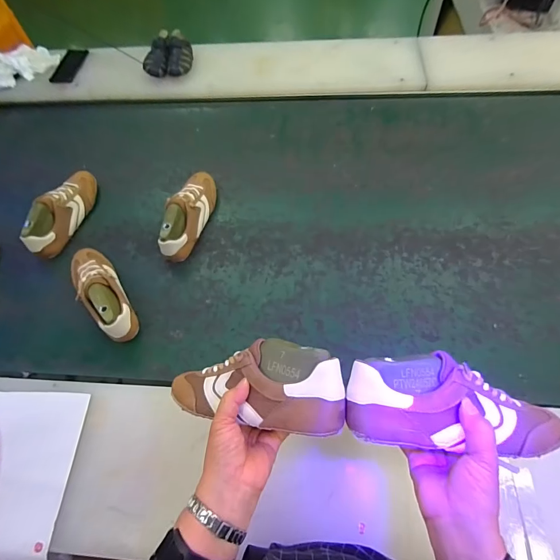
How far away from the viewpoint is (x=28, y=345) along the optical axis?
720 millimetres

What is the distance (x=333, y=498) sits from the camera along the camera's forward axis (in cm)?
51.9

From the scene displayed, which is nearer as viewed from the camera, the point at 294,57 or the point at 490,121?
the point at 490,121

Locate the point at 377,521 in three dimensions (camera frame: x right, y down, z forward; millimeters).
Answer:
(140, 345, 493)

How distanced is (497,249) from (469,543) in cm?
63.5

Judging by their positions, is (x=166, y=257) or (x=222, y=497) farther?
(x=166, y=257)

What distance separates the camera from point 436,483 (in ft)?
1.058

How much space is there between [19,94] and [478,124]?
1.373 meters

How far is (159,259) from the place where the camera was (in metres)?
0.799

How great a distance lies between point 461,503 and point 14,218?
42.36 inches

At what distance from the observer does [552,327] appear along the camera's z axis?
2.158ft

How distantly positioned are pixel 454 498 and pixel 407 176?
731 mm

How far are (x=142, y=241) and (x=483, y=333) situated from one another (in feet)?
2.513

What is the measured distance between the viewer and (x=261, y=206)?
84.7 cm

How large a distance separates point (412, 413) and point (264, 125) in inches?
36.09

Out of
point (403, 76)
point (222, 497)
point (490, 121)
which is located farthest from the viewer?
point (403, 76)

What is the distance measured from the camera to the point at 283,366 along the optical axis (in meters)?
0.378

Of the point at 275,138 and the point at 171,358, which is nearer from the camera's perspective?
the point at 171,358

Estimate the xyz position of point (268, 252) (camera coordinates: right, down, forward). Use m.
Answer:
(-0.026, -0.062, 0.787)

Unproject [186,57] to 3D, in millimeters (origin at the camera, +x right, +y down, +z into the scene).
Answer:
(-290, -689, 1066)

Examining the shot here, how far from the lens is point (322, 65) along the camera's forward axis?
41.16 inches

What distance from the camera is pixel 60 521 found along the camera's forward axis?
1.728 ft

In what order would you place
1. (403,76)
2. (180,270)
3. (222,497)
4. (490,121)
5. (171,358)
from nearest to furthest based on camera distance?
(222,497) → (171,358) → (180,270) → (490,121) → (403,76)
